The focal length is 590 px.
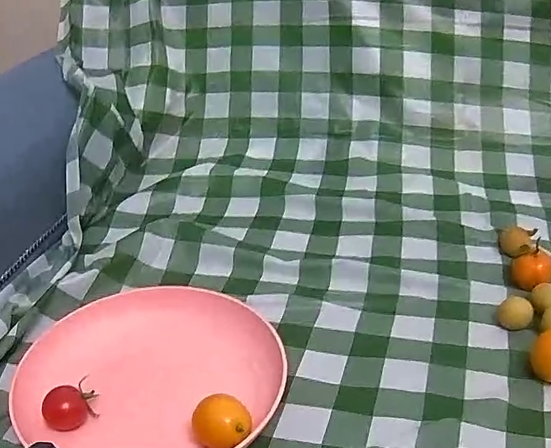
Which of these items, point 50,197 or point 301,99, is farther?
point 301,99

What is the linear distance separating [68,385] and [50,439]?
0.133 feet

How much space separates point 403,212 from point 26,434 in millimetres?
414

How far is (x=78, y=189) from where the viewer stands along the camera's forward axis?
22.18 inches

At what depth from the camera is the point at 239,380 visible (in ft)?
1.342

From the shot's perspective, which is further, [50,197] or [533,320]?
[50,197]

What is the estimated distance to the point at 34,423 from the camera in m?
0.370

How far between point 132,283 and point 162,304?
0.195 feet

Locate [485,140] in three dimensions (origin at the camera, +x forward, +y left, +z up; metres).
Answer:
(0.672, -0.248, 0.104)

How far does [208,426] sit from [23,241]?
29.2cm

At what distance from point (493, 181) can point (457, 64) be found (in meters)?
0.152

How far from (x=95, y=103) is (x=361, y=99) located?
0.310m

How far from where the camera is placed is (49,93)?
61.2cm

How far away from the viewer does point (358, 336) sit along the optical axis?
455mm

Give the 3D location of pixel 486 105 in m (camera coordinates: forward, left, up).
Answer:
(0.677, -0.253, 0.149)

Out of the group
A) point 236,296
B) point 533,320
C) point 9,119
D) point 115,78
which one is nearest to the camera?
point 533,320

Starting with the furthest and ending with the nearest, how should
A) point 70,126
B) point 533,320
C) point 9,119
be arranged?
point 70,126
point 9,119
point 533,320

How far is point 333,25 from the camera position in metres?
0.695

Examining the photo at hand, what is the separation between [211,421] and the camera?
0.350 meters

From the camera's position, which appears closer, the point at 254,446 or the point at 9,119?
the point at 254,446

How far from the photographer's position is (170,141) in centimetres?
73.0

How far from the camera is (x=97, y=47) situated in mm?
697

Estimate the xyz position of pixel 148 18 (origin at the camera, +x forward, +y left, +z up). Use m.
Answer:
(0.709, 0.156, 0.263)
